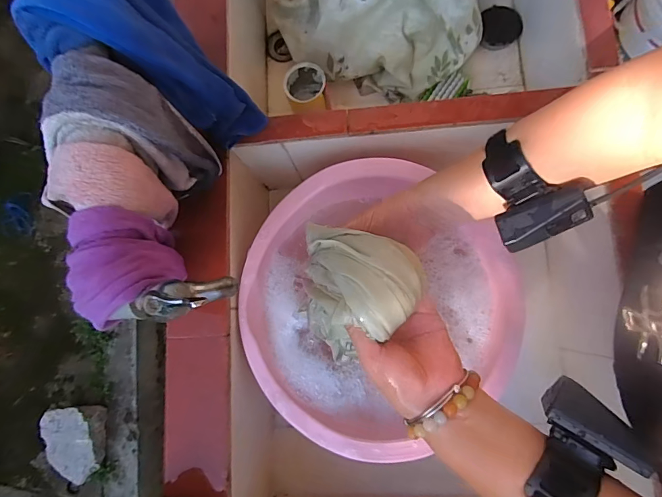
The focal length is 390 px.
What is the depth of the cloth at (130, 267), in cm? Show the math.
Edges: (104, 205), (104, 330)
True size ~ 11.2 cm
Size in the image = 330 - 205 = 125 px
Distance = focal length * true size / size in the image = 390 * 11.2 / 125 = 34.9 cm
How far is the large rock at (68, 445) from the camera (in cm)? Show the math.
Edges: (73, 406), (73, 486)
True size ~ 24.7 cm
Size in the image = 486 - 406 = 80 px
Distance = focal length * true size / size in the image = 390 * 24.7 / 80 = 120.4 cm
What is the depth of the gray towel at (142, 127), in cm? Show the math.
Edges: (41, 116), (221, 164)
True size ~ 18.4 cm
Size in the image = sqrt((221 - 41)**2 + (164 - 116)**2) = 186 px
Distance = focal length * true size / size in the image = 390 * 18.4 / 186 = 38.6 cm
